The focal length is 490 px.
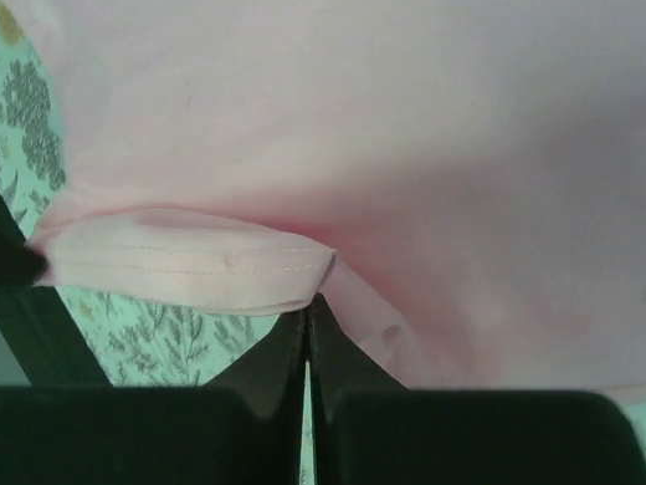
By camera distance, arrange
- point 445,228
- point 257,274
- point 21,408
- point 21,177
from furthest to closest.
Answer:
point 21,177 → point 445,228 → point 257,274 → point 21,408

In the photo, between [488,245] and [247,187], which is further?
[247,187]

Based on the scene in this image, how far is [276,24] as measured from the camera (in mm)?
209

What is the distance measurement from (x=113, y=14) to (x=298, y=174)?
0.14m

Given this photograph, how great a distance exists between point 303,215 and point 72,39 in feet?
0.59

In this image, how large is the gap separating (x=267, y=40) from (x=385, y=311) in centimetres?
12.8

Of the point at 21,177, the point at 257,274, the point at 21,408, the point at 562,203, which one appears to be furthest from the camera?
the point at 21,177

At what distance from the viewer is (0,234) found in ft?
0.62

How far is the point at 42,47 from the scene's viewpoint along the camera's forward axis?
0.29 metres

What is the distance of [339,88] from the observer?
0.20m

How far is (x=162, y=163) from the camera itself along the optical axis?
256mm

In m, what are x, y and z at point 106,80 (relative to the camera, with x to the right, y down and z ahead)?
(-0.123, -0.092, 0.272)

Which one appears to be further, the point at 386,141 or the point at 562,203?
the point at 386,141

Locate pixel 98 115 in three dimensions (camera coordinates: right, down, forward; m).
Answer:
(-0.131, -0.074, 0.280)

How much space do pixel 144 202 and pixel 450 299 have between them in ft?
0.55

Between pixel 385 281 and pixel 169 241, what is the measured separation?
3.77 inches

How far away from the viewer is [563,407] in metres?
0.03

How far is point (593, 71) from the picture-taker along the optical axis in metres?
0.16

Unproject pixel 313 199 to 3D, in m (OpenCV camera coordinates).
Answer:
(-0.004, -0.019, 0.221)

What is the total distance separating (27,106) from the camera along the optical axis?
316 mm

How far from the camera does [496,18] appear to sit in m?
0.17

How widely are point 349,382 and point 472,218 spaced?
12.6 cm

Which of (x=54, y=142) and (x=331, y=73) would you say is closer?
(x=331, y=73)
